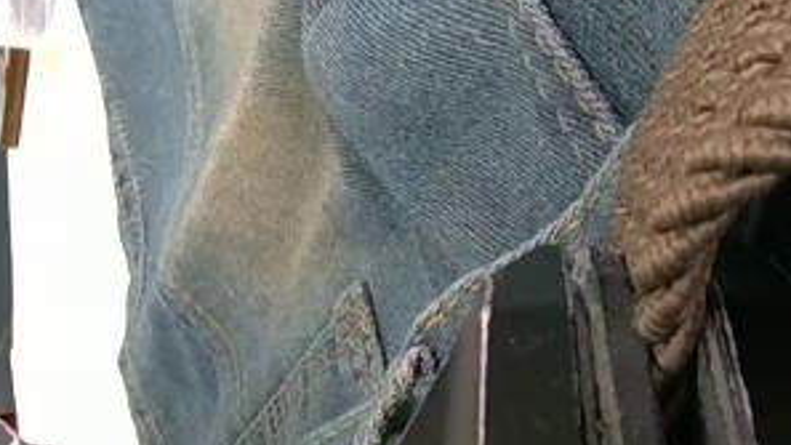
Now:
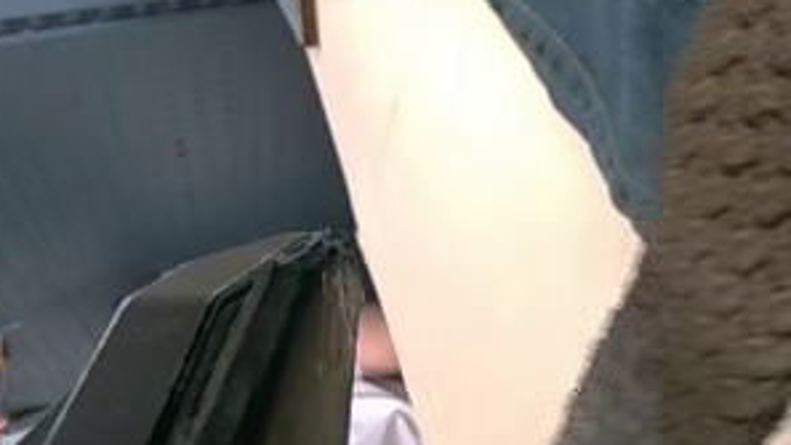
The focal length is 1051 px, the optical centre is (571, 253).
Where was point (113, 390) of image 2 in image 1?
on the gripper
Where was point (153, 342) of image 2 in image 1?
on the gripper
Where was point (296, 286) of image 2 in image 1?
on the gripper
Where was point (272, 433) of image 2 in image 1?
on the gripper
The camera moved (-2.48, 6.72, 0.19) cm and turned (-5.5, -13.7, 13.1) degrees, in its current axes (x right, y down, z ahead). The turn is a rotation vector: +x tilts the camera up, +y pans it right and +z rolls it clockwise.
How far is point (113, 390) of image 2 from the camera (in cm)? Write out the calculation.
Same point in image 1: it moves with the camera, so can't triangulate
Estimated depth ≈ 6.5 cm
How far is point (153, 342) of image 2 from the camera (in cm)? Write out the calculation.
Same point in image 1: it moves with the camera, so can't triangulate
Estimated depth ≈ 6.9 cm
